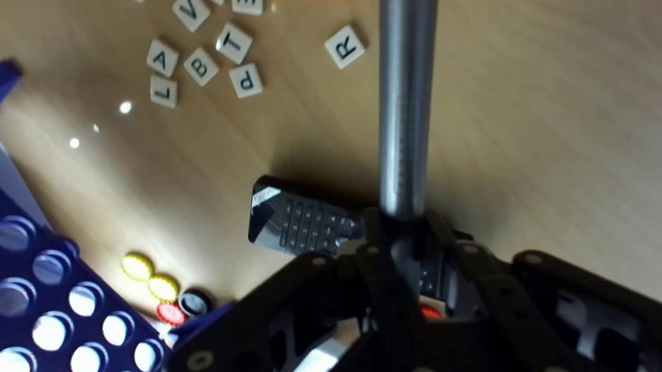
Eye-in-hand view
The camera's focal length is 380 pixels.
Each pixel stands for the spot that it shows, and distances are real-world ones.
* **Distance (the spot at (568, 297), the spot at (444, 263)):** 3.9 centimetres
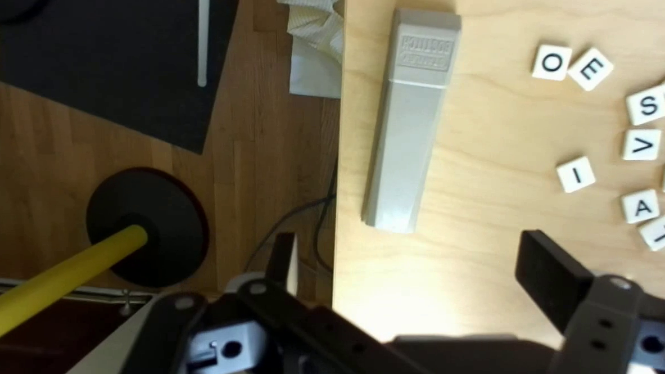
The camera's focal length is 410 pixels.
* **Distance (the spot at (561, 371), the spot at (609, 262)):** 25.6 centimetres
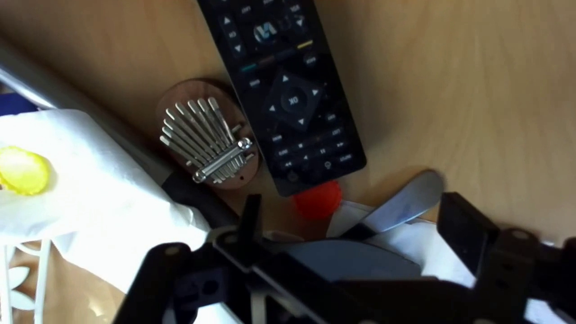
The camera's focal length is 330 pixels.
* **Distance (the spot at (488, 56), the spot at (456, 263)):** 13.7 centimetres
